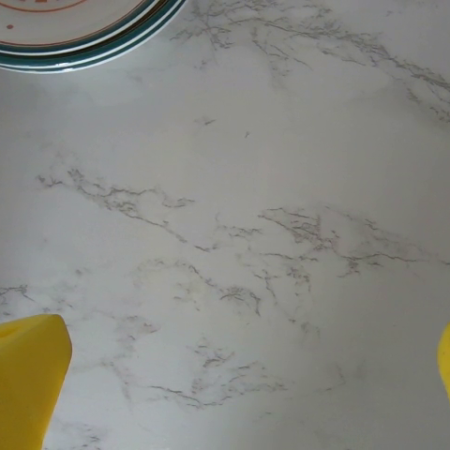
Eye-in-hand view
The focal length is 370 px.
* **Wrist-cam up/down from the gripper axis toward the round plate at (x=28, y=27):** Up.
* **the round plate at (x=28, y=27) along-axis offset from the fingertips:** 165 mm.
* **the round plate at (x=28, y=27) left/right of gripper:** Left.
